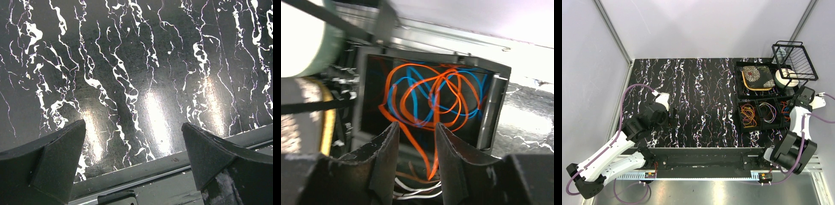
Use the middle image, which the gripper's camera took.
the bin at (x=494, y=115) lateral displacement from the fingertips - 0.094 m to the right.
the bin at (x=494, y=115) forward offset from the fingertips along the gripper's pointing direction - 0.039 m.
